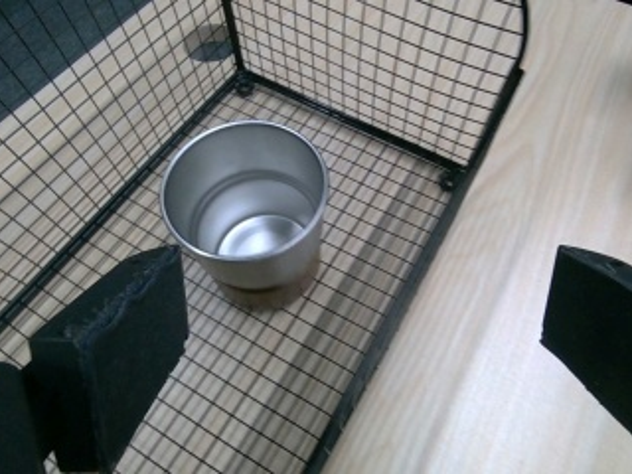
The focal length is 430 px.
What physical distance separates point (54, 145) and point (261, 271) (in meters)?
0.233

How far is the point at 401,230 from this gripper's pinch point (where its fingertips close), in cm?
18.6

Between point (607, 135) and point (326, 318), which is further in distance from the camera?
point (607, 135)

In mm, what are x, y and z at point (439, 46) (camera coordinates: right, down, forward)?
(110, -170, 378)

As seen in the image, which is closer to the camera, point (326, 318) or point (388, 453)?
point (388, 453)

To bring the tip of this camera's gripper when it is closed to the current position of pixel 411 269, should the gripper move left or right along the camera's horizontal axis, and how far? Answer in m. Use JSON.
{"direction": "right", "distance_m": 0.049}

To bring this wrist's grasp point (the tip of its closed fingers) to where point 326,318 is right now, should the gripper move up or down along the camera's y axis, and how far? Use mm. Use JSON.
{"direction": "down", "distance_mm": 43}

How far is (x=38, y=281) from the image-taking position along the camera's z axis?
27.7 cm

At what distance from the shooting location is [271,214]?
292mm

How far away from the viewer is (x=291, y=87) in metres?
0.359

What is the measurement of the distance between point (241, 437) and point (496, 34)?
387 millimetres

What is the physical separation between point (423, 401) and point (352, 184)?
153 mm

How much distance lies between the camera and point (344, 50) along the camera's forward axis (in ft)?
1.238

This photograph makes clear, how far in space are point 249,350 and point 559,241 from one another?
0.718ft

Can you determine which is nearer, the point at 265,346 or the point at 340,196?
the point at 265,346

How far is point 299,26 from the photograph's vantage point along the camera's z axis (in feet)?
1.291

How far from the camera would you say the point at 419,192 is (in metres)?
0.305

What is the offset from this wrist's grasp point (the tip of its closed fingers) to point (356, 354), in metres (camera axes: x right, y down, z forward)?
(0.012, 0.063, 0.143)

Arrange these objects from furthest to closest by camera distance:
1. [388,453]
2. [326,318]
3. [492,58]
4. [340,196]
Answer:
[492,58], [340,196], [326,318], [388,453]

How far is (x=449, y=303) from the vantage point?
0.271m

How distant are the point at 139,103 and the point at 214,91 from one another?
6.2 centimetres

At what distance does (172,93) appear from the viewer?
35.1 centimetres

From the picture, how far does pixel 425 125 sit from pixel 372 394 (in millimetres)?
206

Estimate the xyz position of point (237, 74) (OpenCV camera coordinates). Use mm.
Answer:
(-64, -135, 356)

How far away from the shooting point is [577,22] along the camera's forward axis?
1.271 ft

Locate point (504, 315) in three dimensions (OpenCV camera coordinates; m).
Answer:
(0.119, 0.049, 0.267)

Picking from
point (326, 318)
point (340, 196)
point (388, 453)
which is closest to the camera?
point (388, 453)
